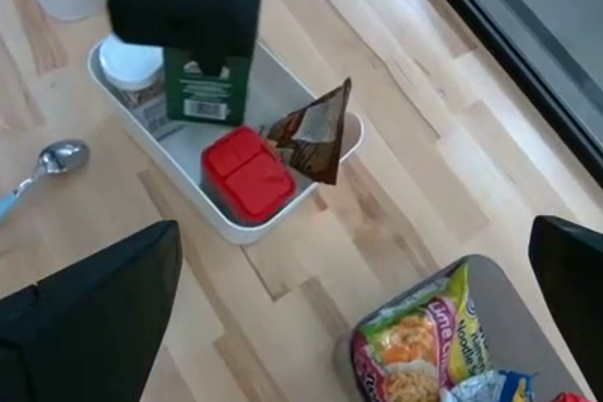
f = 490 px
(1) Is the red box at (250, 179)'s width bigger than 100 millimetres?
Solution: no
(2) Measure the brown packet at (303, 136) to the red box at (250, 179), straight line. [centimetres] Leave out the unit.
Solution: 7.3
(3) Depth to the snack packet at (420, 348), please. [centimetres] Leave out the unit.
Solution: 32.7
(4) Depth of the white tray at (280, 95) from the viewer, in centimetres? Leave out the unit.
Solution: 46.2
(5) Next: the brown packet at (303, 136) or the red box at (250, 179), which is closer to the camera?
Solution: red box
